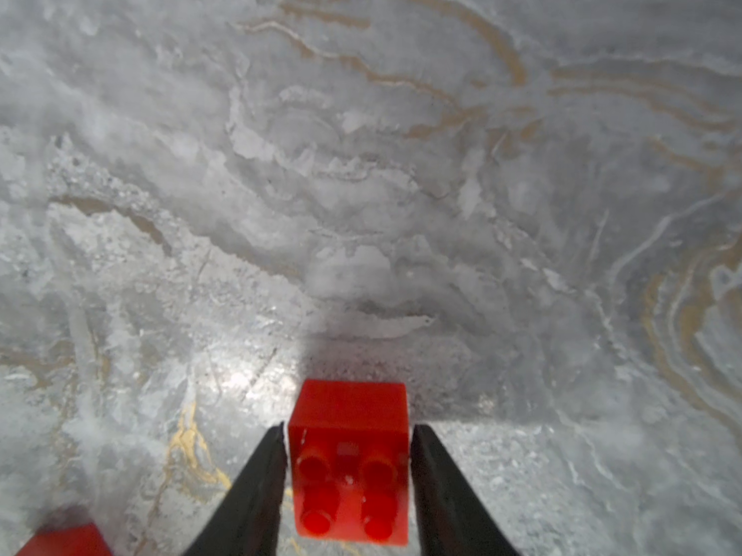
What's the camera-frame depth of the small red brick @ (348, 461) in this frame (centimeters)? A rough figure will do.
8cm, roughly.
